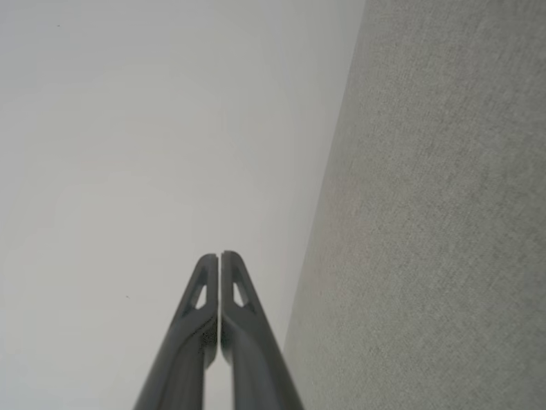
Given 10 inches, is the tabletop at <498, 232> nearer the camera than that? Yep.
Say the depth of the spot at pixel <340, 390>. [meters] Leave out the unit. 0.335
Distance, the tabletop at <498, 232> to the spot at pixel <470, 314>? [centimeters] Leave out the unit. 4.5
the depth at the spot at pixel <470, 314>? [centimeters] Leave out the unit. 18.5
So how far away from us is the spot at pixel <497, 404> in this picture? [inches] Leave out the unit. 6.7
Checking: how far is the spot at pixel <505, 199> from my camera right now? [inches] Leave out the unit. 6.6
